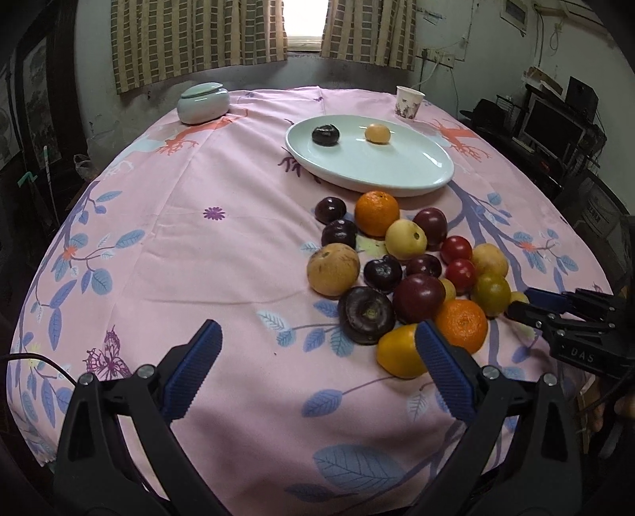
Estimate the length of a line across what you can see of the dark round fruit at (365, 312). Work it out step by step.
Real size ≈ 4.0 cm
Edge pixels: (344, 333), (385, 295)
Apparent size = √((385 − 344)² + (333 − 295)²) = 56 px
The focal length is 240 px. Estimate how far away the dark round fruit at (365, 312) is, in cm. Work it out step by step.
Depth = focal length × real size / apparent size = 240 × 4.0 / 56 = 17.1 cm
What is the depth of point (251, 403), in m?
0.128
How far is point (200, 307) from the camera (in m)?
0.179
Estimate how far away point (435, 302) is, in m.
0.158
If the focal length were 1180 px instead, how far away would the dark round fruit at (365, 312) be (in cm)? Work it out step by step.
Depth = focal length × real size / apparent size = 1180 × 4.0 / 56 = 84.3 cm
